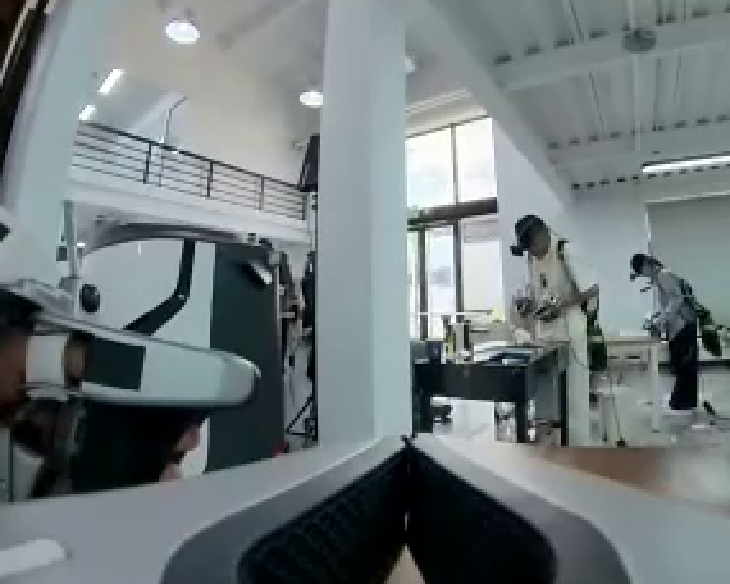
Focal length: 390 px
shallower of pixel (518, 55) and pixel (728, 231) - Pixel (518, 55).
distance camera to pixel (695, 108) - 261cm.
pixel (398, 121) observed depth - 128cm.
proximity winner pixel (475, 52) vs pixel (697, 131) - Pixel (475, 52).
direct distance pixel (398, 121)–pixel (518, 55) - 183cm.
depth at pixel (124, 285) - 107cm.
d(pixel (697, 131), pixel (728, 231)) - 147cm.
